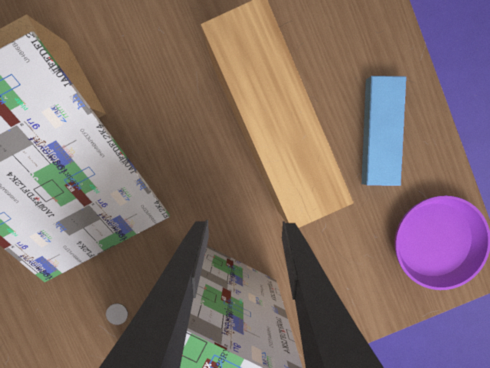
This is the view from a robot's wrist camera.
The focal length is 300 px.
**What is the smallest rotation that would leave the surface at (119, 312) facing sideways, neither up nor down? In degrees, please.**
90

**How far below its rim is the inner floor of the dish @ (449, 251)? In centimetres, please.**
1.3

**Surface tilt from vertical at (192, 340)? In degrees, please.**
90

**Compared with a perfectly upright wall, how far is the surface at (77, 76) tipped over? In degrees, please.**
0

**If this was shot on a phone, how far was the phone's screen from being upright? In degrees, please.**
86

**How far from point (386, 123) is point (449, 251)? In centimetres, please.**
14.4

